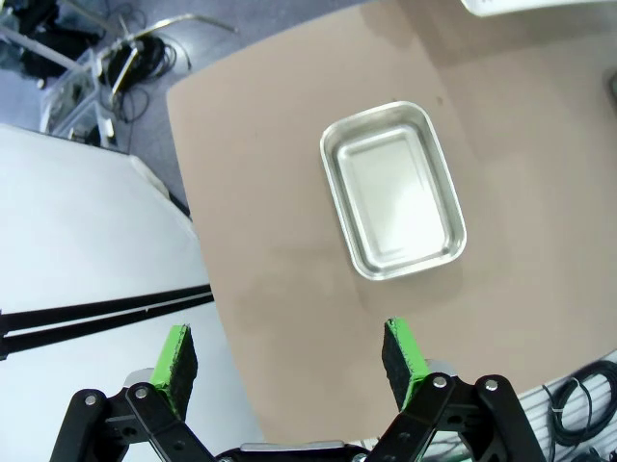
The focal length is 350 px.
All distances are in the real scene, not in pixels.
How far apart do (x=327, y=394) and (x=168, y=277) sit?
30.32 inches

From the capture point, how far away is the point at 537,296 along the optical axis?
1.226 feet

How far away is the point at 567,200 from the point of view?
364mm

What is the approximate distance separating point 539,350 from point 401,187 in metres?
0.287

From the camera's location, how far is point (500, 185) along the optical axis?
0.387 meters

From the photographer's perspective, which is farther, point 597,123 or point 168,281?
point 168,281

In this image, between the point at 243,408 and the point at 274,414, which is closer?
the point at 274,414

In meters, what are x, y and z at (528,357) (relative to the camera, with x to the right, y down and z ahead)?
(0.289, 0.159, 0.375)

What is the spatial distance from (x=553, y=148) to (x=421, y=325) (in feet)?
0.958

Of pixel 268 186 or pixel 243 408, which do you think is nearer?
pixel 268 186

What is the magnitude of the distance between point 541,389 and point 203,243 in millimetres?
621

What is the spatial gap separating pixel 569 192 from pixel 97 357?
0.745m

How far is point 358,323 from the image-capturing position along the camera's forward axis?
1.409ft

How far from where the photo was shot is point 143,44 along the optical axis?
59.70 inches

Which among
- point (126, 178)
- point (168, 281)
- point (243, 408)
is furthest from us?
point (126, 178)

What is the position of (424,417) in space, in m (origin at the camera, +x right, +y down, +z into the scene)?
(0.031, 0.048, 0.081)

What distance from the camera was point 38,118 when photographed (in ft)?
5.556

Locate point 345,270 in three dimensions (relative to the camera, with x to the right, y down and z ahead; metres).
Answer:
(0.047, 0.044, 0.434)

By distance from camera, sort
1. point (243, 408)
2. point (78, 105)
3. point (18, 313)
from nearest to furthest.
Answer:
point (18, 313) < point (243, 408) < point (78, 105)

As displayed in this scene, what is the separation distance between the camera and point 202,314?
113.3 centimetres

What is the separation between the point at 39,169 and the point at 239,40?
106.1 centimetres

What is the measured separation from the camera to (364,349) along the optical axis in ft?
1.402

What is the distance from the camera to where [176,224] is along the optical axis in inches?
55.14
